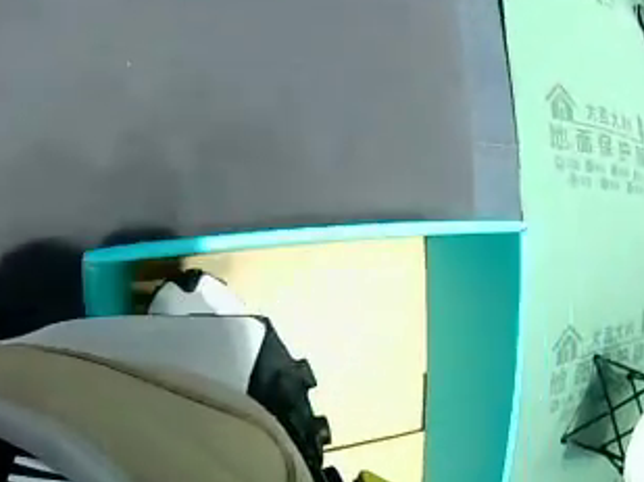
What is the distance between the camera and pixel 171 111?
0.36 m

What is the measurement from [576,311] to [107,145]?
1.76 meters

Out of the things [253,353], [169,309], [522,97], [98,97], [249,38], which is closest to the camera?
[253,353]

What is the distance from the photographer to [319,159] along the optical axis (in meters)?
0.41

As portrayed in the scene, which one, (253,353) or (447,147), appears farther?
(447,147)

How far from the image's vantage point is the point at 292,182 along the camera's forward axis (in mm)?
398

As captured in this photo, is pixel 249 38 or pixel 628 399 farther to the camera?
pixel 628 399

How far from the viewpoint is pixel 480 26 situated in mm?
1405

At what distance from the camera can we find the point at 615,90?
1.69m

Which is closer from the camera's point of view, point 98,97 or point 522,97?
point 98,97

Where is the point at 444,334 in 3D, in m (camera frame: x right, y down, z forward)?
(0.116, 0.086, 0.399)

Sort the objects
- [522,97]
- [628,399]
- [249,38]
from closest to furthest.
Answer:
[249,38] → [522,97] → [628,399]

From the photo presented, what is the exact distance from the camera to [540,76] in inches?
59.41

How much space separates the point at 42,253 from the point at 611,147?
208.1 cm

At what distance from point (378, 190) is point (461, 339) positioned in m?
0.16

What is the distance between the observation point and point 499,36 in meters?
1.43

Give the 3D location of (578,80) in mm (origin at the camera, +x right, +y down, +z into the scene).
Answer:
(1077, -733, 1585)

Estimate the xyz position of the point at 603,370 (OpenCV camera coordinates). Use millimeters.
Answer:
(1277, 530, 1644)

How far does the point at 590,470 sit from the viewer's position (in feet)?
5.54

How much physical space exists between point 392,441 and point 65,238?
374 millimetres

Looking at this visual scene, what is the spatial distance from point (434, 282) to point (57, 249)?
0.35 metres

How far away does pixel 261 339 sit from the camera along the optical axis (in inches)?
4.88

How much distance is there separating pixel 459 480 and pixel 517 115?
142.2 centimetres
